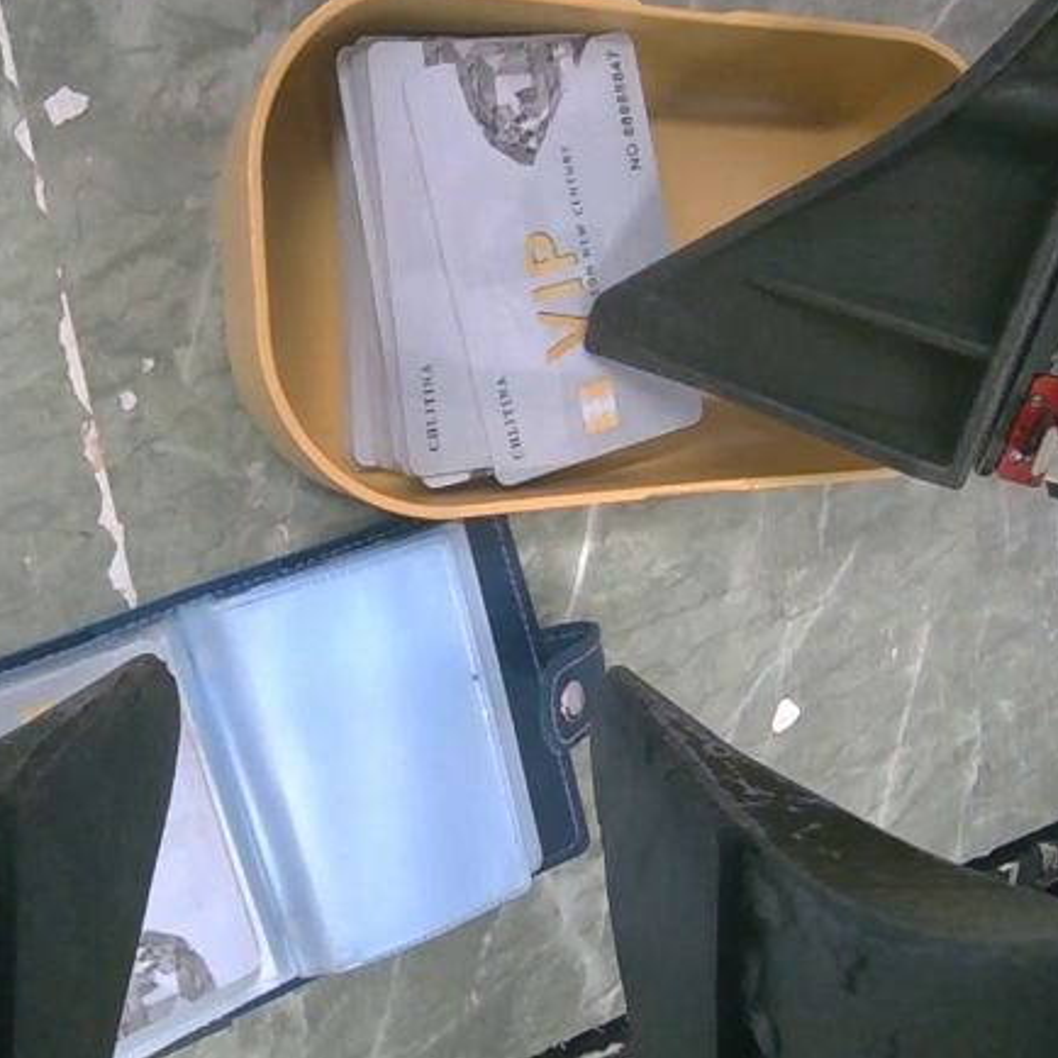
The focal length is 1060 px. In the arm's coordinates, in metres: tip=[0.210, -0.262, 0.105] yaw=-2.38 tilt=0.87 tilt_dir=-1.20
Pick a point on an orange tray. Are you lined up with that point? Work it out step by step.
Orange tray: at (773, 88)
Where the gripper would land, going straight down: (232, 597)
Gap right in the image: about 0.132 m
Gap up in the image: about 0.121 m
Image right, in the arm's axes = (cos(yaw), sin(yaw)) = (cos(-2.38), sin(-2.38)) = (-0.724, -0.690)
Image up, in the arm's axes = (-sin(yaw), cos(yaw)) = (0.690, -0.724)
Move = gap right * image right + gap up * image up = 0.132 * (-0.724, -0.690) + 0.121 * (0.690, -0.724) = (-0.012, -0.179) m
Goal = tip + move = (0.210, -0.262) + (-0.012, -0.179) = (0.198, -0.441) m
Distance to move = sqrt((-0.012)^2 + (-0.179)^2) = 0.179 m
Lined up (within 0.02 m)? 0.179 >= 0.02, so no
